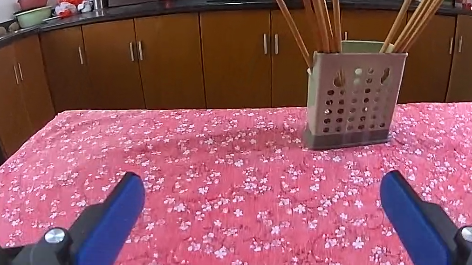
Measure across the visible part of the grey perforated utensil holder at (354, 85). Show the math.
Real size: about 15.4 cm
Edge pixels: (350, 145), (360, 41)
Apparent size = sqrt((360 - 350)^2 + (145 - 41)^2) = 104 px
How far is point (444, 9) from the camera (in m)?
1.430
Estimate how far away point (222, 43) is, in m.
1.495
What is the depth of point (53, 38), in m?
1.439
